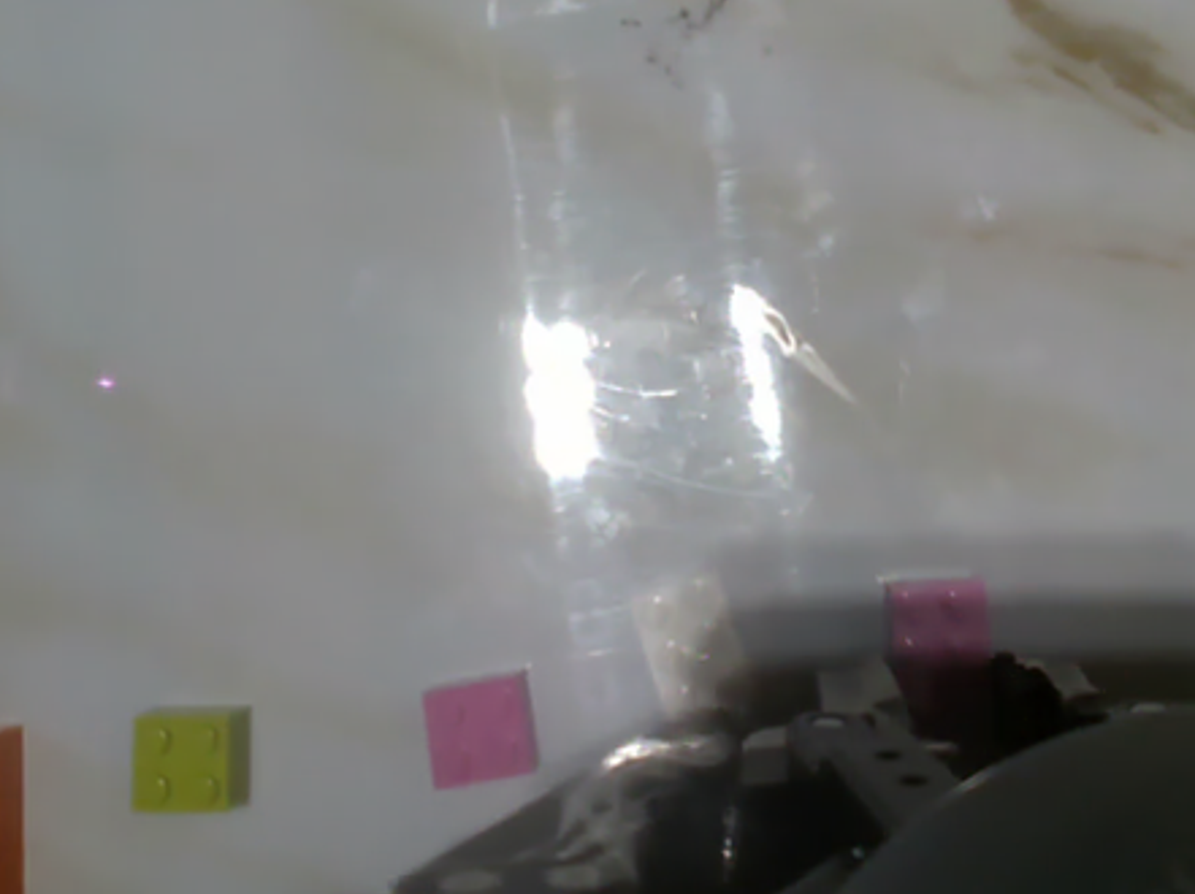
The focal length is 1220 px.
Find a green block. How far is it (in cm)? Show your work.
Position in the image: (191, 738)
Opposite edges: (192, 708), (192, 811)
Apparent size = 811 - 708 = 103 px
True size ~ 1.7 cm
Distance from the camera = focal length * true size / apparent size = 1220 * 1.7 / 103 = 20.1 cm
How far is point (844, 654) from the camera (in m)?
0.215
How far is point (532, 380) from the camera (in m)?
0.219
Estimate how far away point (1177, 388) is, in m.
0.219
